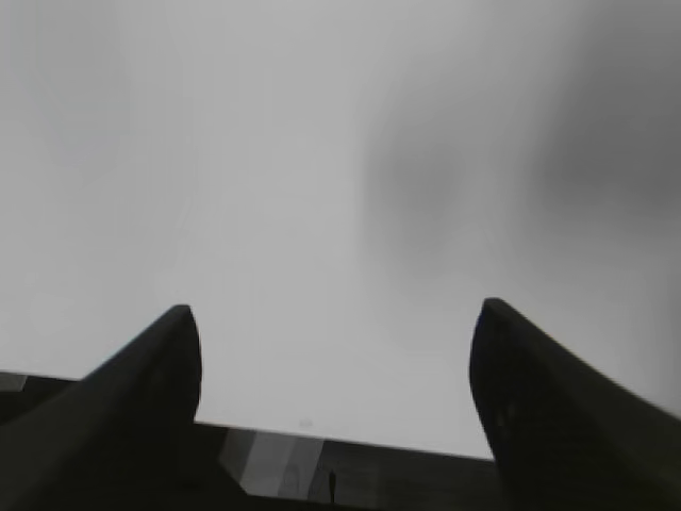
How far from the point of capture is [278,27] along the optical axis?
189 mm

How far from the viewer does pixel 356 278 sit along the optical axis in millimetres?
247

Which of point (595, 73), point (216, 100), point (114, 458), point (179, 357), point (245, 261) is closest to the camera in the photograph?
point (114, 458)

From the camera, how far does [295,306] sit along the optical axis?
261mm

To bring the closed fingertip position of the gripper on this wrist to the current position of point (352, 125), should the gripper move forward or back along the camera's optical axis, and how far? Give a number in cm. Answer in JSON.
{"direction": "forward", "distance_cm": 8.4}

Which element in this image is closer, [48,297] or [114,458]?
[114,458]

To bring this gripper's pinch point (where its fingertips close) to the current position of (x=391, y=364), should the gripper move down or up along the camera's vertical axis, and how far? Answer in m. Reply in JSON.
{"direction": "down", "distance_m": 0.042}

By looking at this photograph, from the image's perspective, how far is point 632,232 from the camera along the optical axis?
0.700ft

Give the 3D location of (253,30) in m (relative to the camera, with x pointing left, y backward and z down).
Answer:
(0.032, -0.191, -0.075)

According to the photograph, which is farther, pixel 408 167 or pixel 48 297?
pixel 48 297

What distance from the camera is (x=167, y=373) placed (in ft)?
0.327

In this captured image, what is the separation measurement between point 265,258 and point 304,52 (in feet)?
0.321

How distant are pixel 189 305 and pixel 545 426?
215mm

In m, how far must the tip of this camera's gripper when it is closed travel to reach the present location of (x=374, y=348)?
0.153

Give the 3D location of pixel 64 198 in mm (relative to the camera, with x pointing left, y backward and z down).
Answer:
(129, -245, -17)

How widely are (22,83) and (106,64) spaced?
0.132 feet

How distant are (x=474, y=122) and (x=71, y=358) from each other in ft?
0.853

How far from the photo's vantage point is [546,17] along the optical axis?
176 mm

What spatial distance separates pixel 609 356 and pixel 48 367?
0.310 meters

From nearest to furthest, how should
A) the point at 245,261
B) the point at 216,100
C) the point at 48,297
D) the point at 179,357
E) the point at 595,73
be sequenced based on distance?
1. the point at 179,357
2. the point at 595,73
3. the point at 216,100
4. the point at 245,261
5. the point at 48,297

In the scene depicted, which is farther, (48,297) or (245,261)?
(48,297)

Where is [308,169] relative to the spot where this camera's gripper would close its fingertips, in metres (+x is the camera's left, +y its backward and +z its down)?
(0.013, -0.098, -0.053)

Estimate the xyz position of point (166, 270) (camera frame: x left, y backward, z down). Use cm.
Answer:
(8.8, -26.0, 1.7)

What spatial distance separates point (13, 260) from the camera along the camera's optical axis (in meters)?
0.270

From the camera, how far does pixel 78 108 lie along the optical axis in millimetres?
219

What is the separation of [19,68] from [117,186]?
59 millimetres

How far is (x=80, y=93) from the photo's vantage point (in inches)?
8.45
